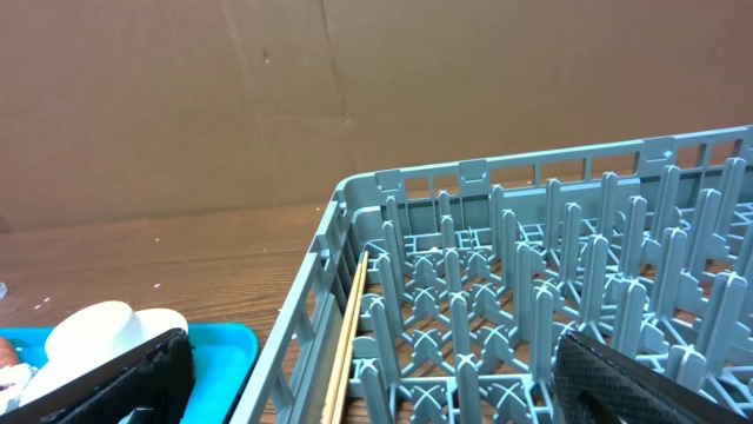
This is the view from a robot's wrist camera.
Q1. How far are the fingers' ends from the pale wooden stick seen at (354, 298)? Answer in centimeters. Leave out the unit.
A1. 26

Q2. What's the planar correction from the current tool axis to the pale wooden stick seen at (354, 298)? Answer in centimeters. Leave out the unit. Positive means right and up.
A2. (-2, -15)

